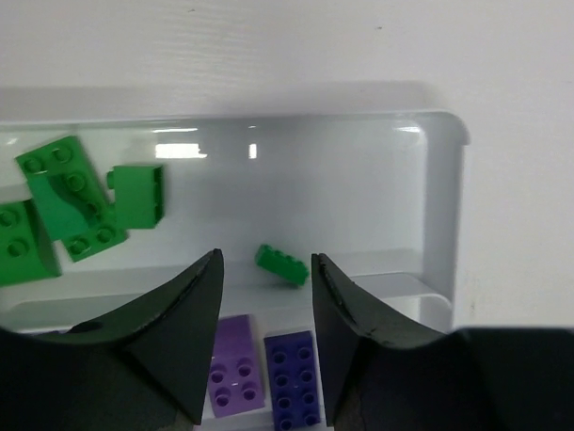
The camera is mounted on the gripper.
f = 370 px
The surface at x=275, y=296 sits 0.233m from the camera.
In camera coordinates, the surface at x=475, y=16 has a depth of 0.225m.
Of the surface at x=562, y=56 and the surface at x=61, y=126, the more distant from the viewpoint is the surface at x=562, y=56.
Looking through the camera, the surface at x=381, y=338 is about 0.067m away.
The segment joining the surface at x=275, y=296 and the surface at x=381, y=338 has a length of 0.170m.
For the surface at x=308, y=9 versus the surface at x=486, y=249, the deeper object is the surface at x=486, y=249.
